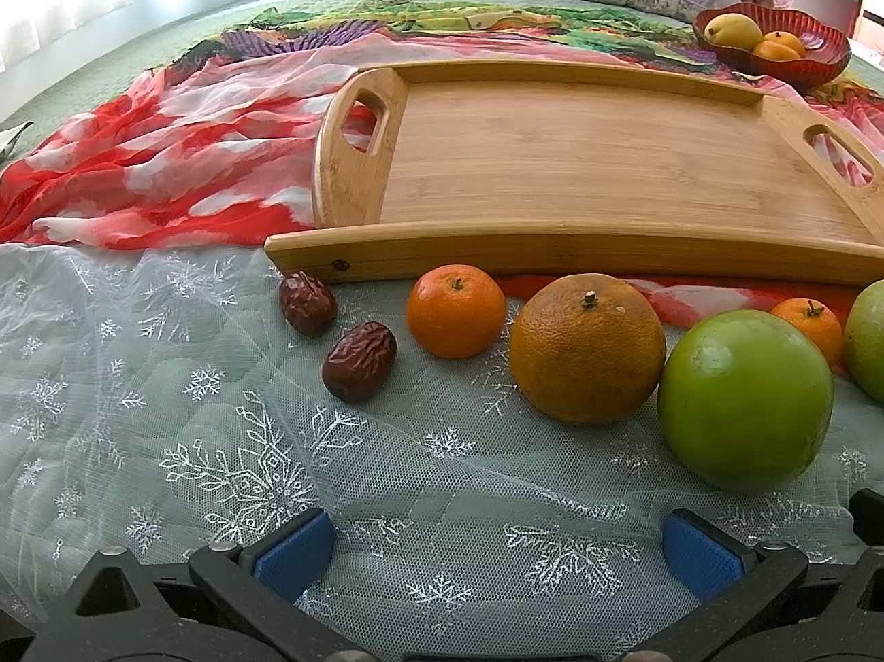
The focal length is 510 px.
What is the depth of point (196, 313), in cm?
19.3
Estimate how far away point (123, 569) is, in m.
0.071
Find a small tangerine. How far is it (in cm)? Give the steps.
Position in the image: (456, 310)
Endpoints: (405, 311), (506, 311)
Size in pixels = 506 − 405 = 101 px
True size ≈ 3.5 cm
Distance from the camera = focal length × true size ÷ size in pixels = 510 × 3.5 ÷ 101 = 17.7 cm
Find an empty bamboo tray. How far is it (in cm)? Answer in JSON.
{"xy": [572, 149], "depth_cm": 27.3}
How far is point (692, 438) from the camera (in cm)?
13.7
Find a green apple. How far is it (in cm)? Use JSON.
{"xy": [746, 400], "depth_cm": 12.7}
